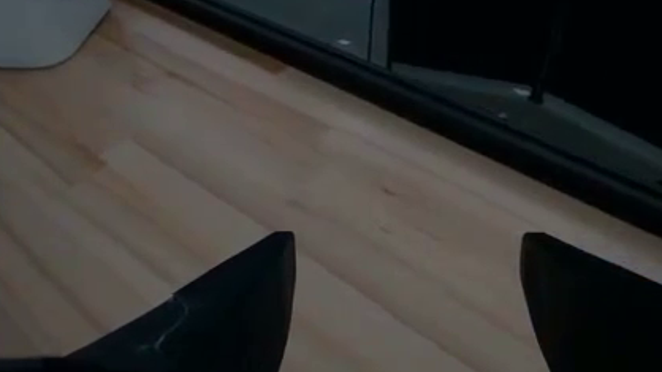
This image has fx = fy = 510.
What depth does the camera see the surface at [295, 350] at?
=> About 244 mm from the camera.
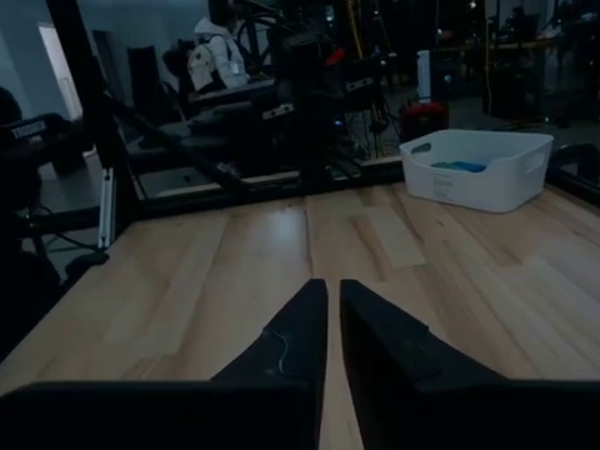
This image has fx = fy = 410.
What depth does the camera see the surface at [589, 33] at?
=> About 3864 mm from the camera.
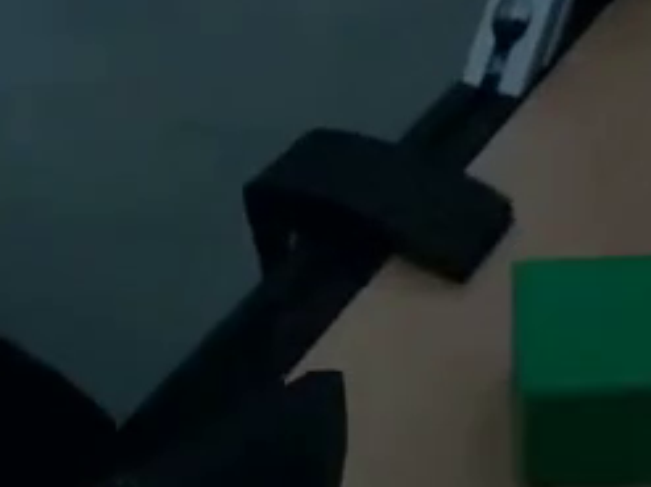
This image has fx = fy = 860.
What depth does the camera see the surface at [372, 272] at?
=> About 193 mm from the camera.
